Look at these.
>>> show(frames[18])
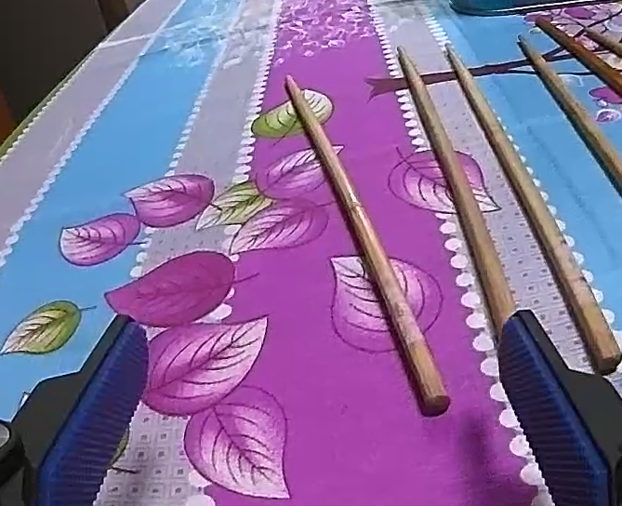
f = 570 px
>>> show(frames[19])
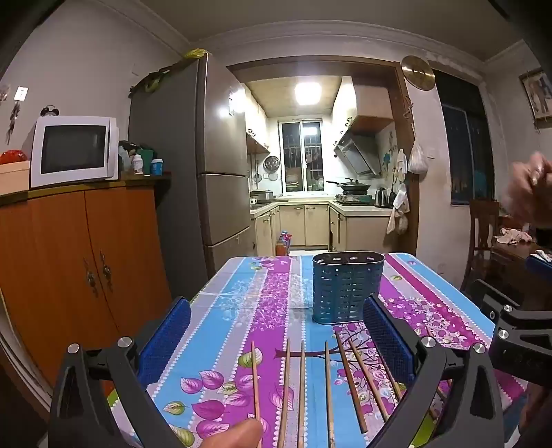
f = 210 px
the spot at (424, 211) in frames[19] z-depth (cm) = 139.1
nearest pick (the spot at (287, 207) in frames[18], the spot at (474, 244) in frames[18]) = spot at (474, 244) in frames[18]
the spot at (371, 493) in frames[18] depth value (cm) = 13.0
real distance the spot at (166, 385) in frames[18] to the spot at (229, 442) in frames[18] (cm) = 3.1
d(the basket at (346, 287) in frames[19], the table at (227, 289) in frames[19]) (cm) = 35.8
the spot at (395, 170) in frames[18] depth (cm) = 23.4
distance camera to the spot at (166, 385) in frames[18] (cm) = 17.0
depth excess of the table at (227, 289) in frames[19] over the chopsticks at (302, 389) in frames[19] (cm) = 35.1
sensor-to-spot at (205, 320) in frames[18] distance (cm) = 18.9
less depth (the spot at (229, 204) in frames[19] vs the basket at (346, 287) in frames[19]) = basket at (346, 287) in frames[19]
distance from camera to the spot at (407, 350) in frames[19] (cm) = 6.4
